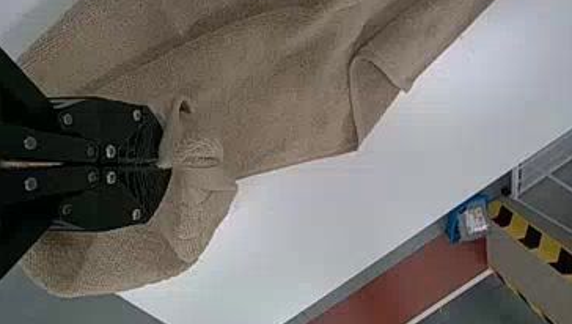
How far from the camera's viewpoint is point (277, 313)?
1.722 feet

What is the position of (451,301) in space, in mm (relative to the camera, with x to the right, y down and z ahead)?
(1351, 1135, 2768)

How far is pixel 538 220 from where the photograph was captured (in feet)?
6.475

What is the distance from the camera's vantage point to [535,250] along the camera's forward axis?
75.27 inches

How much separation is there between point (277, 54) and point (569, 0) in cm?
38.2

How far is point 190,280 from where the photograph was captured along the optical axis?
425 millimetres

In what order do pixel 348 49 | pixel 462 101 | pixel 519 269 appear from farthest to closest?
1. pixel 519 269
2. pixel 462 101
3. pixel 348 49

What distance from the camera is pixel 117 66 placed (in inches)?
10.77

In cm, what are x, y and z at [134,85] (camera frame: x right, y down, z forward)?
(-12.3, -6.2, 27.6)

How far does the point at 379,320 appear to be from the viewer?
246.5cm

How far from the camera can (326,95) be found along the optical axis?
0.350m

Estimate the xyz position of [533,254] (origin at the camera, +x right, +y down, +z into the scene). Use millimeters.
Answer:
(1406, 523, 1927)

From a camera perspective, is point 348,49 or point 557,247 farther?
point 557,247

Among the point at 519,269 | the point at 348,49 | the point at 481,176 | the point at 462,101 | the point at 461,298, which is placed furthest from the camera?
the point at 461,298

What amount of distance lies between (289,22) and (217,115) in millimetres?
105

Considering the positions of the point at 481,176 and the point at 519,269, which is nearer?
the point at 481,176

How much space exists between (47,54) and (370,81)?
0.284m

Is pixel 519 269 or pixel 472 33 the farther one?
pixel 519 269

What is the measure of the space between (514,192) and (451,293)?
105.0 centimetres

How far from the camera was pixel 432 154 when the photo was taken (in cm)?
46.9

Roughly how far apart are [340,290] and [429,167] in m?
1.770

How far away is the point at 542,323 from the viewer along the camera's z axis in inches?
156.78

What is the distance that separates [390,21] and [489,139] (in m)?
0.270
